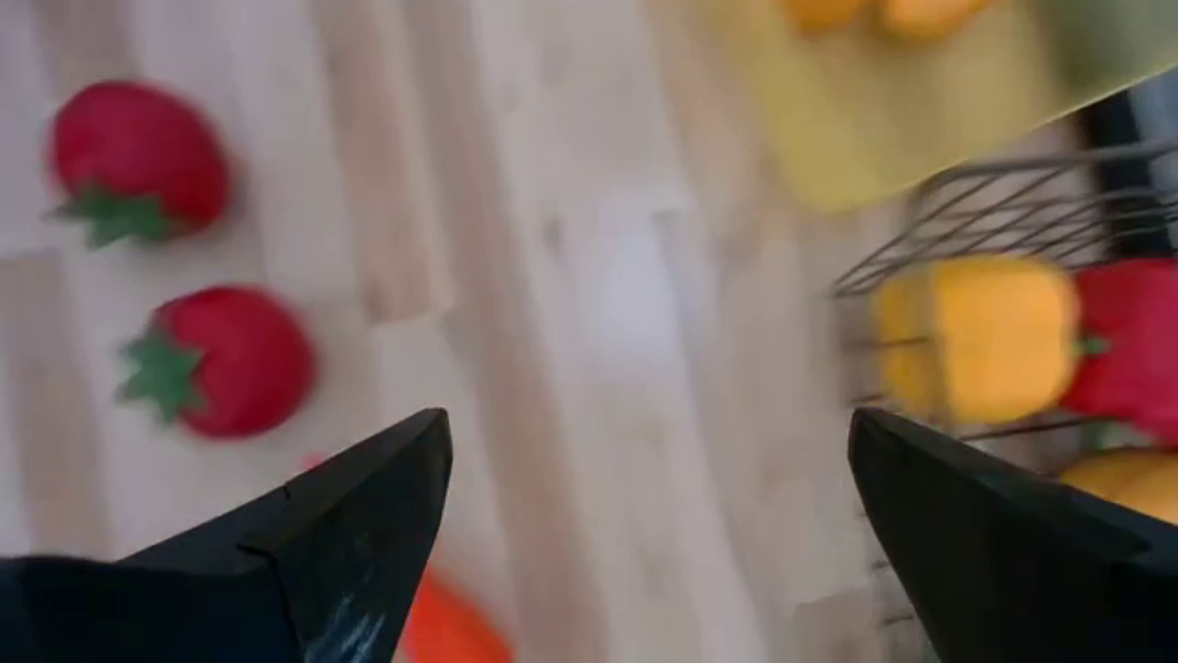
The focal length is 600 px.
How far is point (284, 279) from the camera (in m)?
0.300
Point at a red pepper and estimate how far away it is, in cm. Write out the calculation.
Location: (1132, 341)
Endpoints: (1119, 262), (1119, 418)
Apparent size = 418 − 262 = 156 px
Physical size ≈ 7.1 cm
Depth = focal length × physical size / apparent size = 600 × 7.1 / 156 = 27.3 cm
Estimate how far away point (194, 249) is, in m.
0.298
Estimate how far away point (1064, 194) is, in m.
0.333
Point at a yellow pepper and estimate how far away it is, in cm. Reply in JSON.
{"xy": [980, 332], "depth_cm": 24.9}
